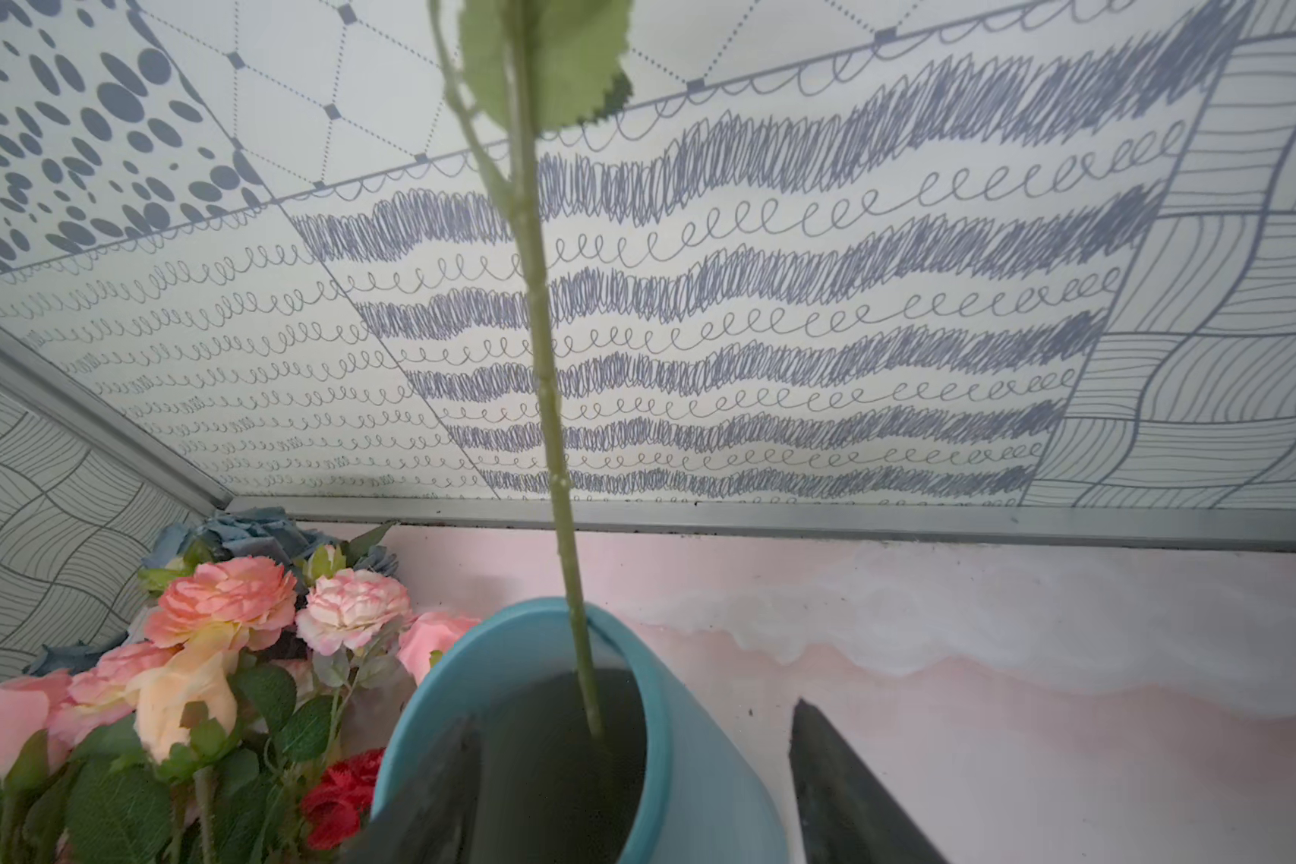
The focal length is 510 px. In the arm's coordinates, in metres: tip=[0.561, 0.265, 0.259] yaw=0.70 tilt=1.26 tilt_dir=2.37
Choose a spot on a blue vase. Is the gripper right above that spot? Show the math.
Blue vase: pixel (704, 852)
Spot straight below the gripper: (652, 761)
Gap right in the picture ≈ 0.004 m
Gap up in the picture ≈ -0.009 m
Picture right, in the arm's axes = (cos(yaw), sin(yaw)) = (cos(0.70), sin(0.70)) = (0.765, 0.644)
Picture up, in the arm's axes = (-sin(yaw), cos(yaw)) = (-0.644, 0.765)
Move = gap right × picture right + gap up × picture up = 0.004 × (0.765, 0.644) + (-0.009) × (-0.644, 0.765) = (0.009, -0.004) m
Goal = tip + move = (0.561, 0.265) + (0.009, -0.004) = (0.570, 0.261) m
Length of the move = √(0.009² + (-0.004)²) = 0.010 m
Lined up (within 0.02 m)? 0.010 < 0.02, so yes
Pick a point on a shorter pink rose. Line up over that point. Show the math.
Shorter pink rose: pixel (436, 631)
Spot straight below the gripper: (652, 761)
Gap right in the picture ≈ -0.180 m
Gap up in the picture ≈ 0.120 m
Picture right, in the arm's axes = (cos(yaw), sin(yaw)) = (cos(0.70), sin(0.70)) = (0.765, 0.644)
Picture up, in the arm's axes = (-sin(yaw), cos(yaw)) = (-0.644, 0.765)
Move = gap right × picture right + gap up × picture up = -0.180 × (0.765, 0.644) + 0.120 × (-0.644, 0.765) = (-0.215, -0.024) m
Goal = tip + move = (0.561, 0.265) + (-0.215, -0.024) = (0.346, 0.241) m
Length of the move = √((-0.215)² + (-0.024)²) = 0.216 m
Lined up before moving (within 0.02 m)? 0.216 ≥ 0.02, so no
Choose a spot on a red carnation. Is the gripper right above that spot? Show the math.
Red carnation: pixel (335, 805)
Spot straight below the gripper: (652, 761)
Gap right in the picture ≈ -0.218 m
Gap up in the picture ≈ 0.033 m (measured parallel to the ground, though from here the point appears below the landing spot)
Picture right, in the arm's axes = (cos(yaw), sin(yaw)) = (cos(0.70), sin(0.70)) = (0.765, 0.644)
Picture up, in the arm's axes = (-sin(yaw), cos(yaw)) = (-0.644, 0.765)
Move = gap right × picture right + gap up × picture up = -0.218 × (0.765, 0.644) + 0.033 × (-0.644, 0.765) = (-0.188, -0.115) m
Goal = tip + move = (0.561, 0.265) + (-0.188, -0.115) = (0.373, 0.150) m
Length of the move = √((-0.188)² + (-0.115)²) = 0.220 m
Lined up (within 0.02 m)? 0.220 ≥ 0.02, so no
